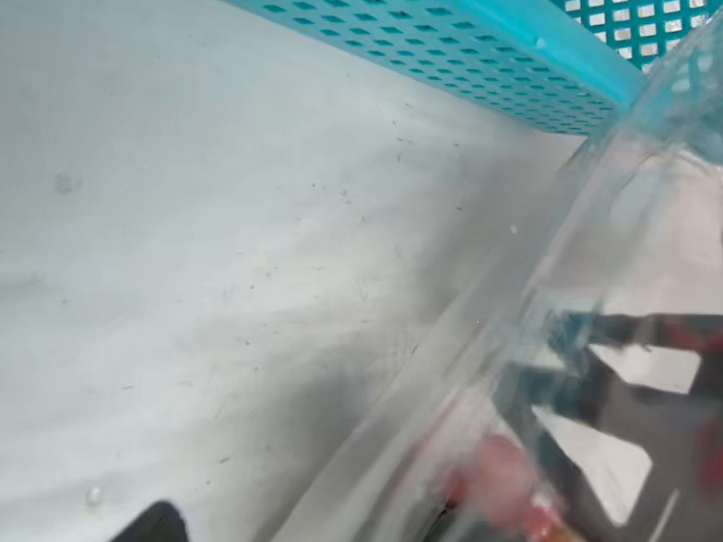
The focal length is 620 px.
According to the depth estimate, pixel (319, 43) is 22.1 centimeters from the camera.
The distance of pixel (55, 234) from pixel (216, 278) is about 4.3 centimeters.
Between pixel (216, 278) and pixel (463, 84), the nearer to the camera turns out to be pixel (216, 278).
